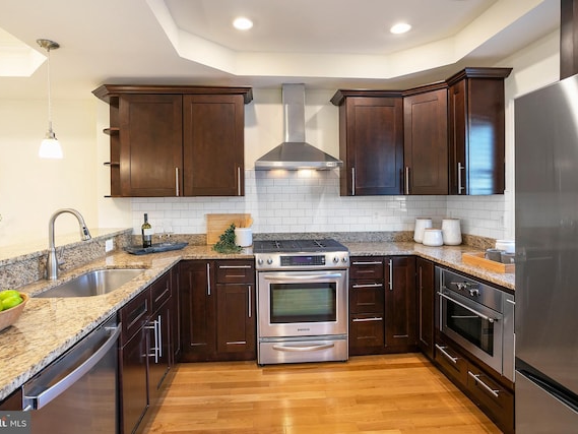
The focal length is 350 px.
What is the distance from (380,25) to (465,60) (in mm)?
830

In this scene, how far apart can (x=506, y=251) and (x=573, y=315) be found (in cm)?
160

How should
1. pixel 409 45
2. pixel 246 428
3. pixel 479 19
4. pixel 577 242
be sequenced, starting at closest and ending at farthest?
pixel 577 242, pixel 246 428, pixel 479 19, pixel 409 45

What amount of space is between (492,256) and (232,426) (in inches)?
88.2

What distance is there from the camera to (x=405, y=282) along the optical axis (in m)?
3.14

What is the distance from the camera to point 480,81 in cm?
292

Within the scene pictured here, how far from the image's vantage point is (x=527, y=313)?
147 cm

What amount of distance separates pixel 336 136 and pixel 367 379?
236 cm

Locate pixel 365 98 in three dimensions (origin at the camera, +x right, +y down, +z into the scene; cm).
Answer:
(74, -115, 338)

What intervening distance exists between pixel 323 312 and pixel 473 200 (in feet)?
5.89

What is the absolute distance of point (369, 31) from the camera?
2831mm

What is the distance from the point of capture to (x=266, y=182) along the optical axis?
3677 mm

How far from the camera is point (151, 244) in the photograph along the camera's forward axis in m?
3.39

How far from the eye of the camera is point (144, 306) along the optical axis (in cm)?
212

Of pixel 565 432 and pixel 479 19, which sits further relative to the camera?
pixel 479 19

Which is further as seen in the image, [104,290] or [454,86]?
[454,86]

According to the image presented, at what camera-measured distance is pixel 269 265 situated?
297 cm

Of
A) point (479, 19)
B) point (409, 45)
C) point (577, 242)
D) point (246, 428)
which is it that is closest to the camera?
point (577, 242)

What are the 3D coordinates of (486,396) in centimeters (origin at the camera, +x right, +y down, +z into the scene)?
(125, 114, 222)

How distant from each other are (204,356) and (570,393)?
8.34 feet

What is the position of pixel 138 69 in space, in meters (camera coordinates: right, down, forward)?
(-1.28, -1.25, 2.95)

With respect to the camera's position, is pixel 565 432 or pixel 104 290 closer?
pixel 565 432

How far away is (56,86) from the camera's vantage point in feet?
10.9
